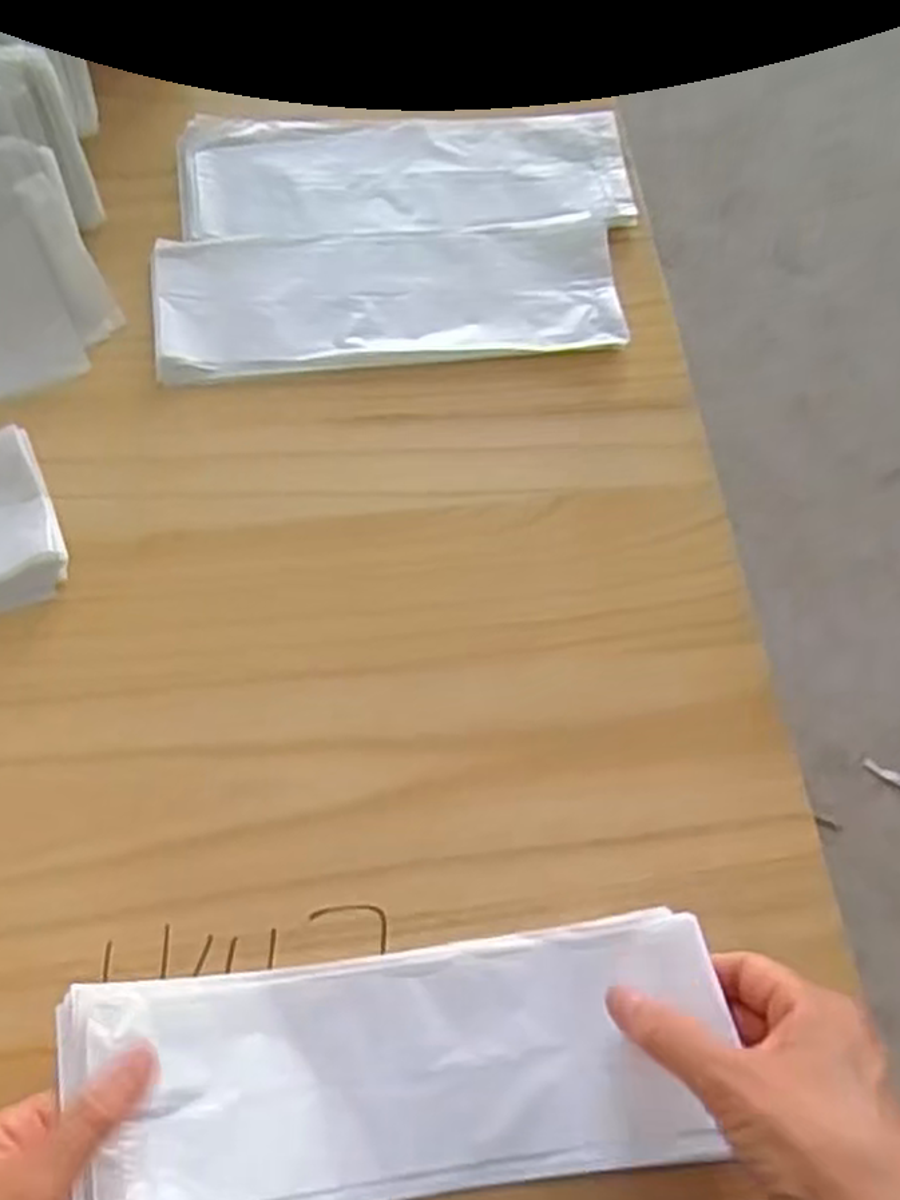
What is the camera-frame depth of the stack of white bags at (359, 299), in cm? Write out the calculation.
Edges: (152, 314), (616, 284)
Physical size across the view ≈ 25.1 cm
Size in the image = √((616 - 152)² + (314 - 284)²) = 465 px
Focal length ≈ 960 px
Distance from the camera = focal length · physical size / size in the image = 960 · 25.1 / 465 = 51.8 cm
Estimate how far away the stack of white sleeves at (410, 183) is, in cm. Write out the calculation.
Edges: (179, 180), (627, 169)
Physical size across the view ≈ 25.8 cm
Size in the image = √((627 - 179)² + (180 - 169)²) = 448 px
Distance from the camera = focal length · physical size / size in the image = 960 · 25.8 / 448 = 55.3 cm
